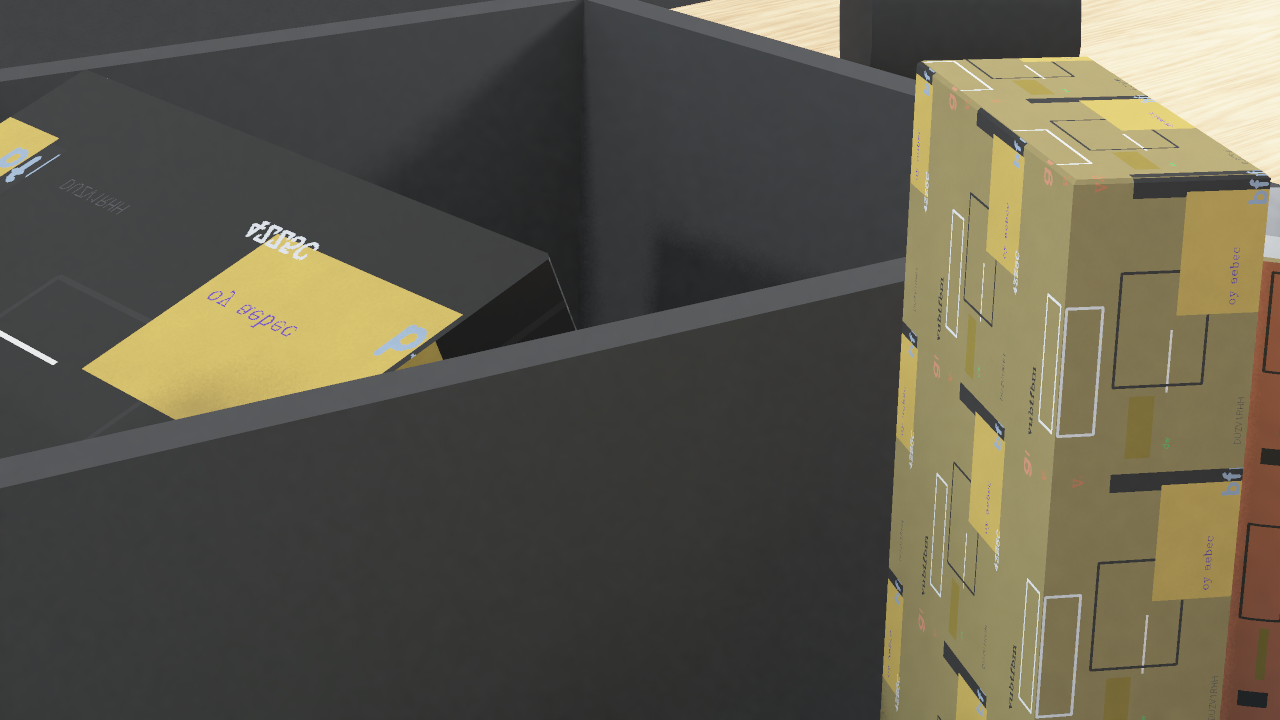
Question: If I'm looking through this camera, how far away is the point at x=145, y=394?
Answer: 0.699 m

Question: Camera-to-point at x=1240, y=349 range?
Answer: 0.571 m

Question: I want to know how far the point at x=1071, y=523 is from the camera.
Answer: 0.575 m

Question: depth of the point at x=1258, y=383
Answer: 0.712 m

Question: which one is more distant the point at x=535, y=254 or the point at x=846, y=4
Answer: the point at x=846, y=4

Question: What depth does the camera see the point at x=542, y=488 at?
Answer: 0.658 m

